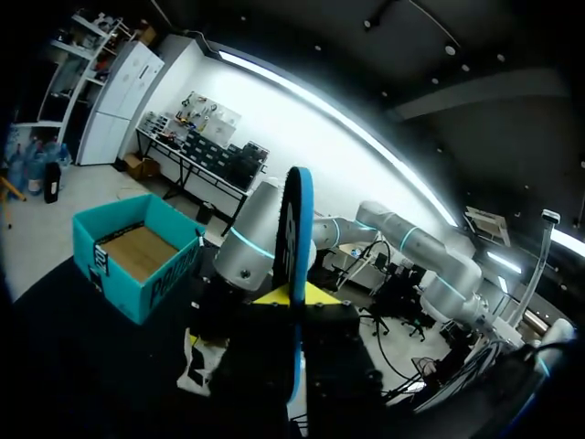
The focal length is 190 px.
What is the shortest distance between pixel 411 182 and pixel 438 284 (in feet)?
12.376

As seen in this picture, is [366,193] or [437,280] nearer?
[437,280]

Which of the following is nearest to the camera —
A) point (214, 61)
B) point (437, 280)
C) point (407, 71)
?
point (437, 280)

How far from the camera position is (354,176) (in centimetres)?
325.9

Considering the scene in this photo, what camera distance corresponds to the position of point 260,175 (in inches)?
123.23

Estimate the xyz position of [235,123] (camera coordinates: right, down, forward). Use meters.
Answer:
(-1.024, -1.555, 2.905)

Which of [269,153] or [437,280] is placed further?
[269,153]

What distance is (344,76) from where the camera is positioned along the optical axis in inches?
103.07

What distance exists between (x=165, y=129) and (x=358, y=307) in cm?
475.0

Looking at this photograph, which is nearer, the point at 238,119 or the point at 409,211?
the point at 238,119

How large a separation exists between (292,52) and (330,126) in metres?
1.549

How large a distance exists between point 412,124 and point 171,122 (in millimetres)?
4581

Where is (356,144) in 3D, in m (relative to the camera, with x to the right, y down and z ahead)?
(1.075, -1.255, 3.161)

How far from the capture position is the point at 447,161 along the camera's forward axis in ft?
10.229

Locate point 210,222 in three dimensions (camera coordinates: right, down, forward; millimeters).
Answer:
(-1361, 116, 2883)

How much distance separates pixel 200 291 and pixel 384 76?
11.300ft

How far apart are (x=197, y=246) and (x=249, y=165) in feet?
7.297

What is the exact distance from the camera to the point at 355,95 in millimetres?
2736

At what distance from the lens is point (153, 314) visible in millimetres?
353

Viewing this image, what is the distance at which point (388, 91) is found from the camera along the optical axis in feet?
8.258

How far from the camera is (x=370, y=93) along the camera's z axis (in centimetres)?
272.6

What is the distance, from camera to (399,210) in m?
3.516

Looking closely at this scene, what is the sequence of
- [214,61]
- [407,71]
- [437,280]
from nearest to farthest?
[437,280] → [407,71] → [214,61]
